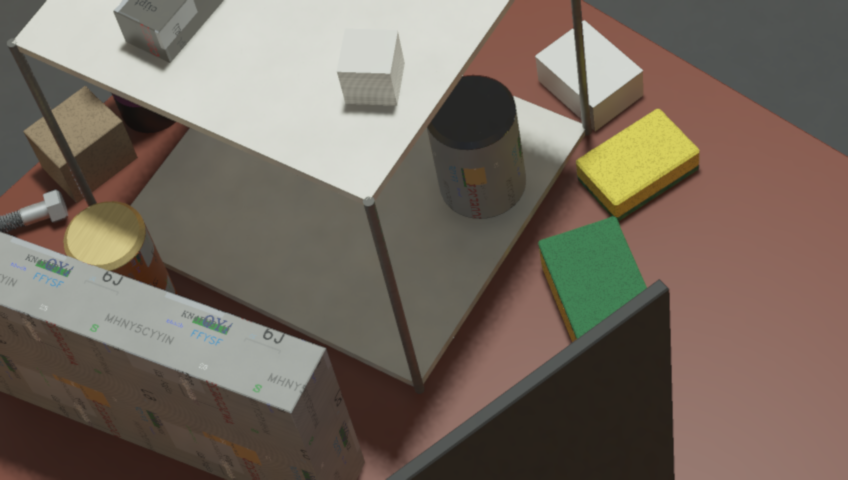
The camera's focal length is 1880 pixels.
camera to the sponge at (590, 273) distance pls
1.5 m.
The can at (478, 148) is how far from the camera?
1.5 m.
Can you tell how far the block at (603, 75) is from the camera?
1.6 m.
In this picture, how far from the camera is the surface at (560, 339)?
1.5 m.
